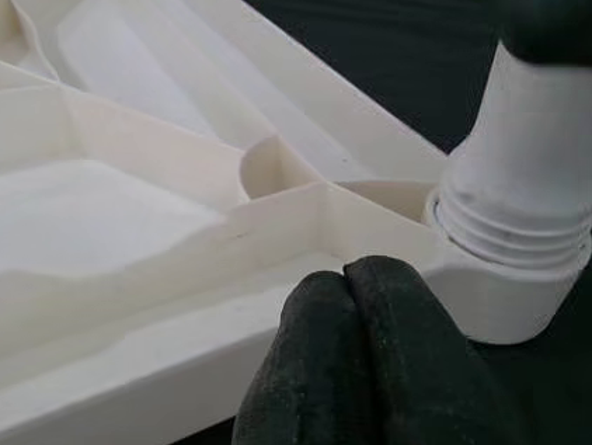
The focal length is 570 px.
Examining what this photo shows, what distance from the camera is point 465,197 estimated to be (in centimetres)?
16.0

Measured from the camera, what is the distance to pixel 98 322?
0.509 feet

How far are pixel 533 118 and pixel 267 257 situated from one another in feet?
0.286

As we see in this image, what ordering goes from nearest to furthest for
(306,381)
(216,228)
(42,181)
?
(306,381) → (216,228) → (42,181)

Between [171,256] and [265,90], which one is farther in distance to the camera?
[265,90]

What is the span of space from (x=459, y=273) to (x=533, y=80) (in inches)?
2.21

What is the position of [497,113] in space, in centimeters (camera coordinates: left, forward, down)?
(-5.2, 14.8, -2.9)

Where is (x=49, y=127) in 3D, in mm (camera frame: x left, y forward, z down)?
(96, 224, -37)

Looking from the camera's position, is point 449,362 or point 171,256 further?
point 171,256

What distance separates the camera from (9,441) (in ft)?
0.402

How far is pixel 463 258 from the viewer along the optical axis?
0.529 feet

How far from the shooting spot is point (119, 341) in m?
0.151

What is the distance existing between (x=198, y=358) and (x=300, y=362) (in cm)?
7.5

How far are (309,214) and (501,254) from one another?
6.0cm

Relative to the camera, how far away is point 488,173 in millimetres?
154

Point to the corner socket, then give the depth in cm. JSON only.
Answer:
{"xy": [512, 287], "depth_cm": 16.2}

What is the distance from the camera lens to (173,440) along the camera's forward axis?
144mm

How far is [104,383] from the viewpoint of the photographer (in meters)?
0.130
